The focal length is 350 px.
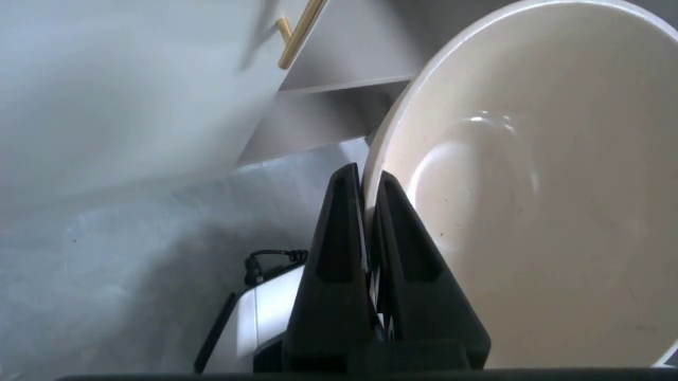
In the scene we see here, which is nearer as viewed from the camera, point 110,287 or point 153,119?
point 153,119

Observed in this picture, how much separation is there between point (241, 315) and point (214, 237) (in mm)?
282

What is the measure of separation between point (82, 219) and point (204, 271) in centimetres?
25.3

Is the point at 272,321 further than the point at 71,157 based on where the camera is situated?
Yes

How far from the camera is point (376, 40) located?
57.2 cm

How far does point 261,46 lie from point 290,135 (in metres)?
0.48

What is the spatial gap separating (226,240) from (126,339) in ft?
0.86

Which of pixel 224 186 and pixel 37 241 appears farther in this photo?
pixel 224 186

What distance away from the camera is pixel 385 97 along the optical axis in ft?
2.54

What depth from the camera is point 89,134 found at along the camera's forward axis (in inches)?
12.61

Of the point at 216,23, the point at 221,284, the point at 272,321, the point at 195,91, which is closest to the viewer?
the point at 216,23

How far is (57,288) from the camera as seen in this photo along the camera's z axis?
0.62 metres

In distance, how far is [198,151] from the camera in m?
0.48

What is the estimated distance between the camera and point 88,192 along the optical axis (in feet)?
1.54

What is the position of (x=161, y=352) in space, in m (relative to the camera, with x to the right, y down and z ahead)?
(-0.345, 0.312, 0.674)

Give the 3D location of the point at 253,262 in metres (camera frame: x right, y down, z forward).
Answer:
(-0.147, 0.121, 0.609)

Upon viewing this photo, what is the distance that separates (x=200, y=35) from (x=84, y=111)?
0.13 m

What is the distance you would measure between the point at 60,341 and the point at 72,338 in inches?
0.65

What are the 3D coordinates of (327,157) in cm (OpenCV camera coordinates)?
(-2.6, -10.6, 98.1)

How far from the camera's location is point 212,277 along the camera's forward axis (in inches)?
29.62

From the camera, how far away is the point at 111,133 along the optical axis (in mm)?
333

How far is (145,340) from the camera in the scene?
2.184 feet

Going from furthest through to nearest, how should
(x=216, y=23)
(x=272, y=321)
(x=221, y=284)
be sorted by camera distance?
1. (x=221, y=284)
2. (x=272, y=321)
3. (x=216, y=23)
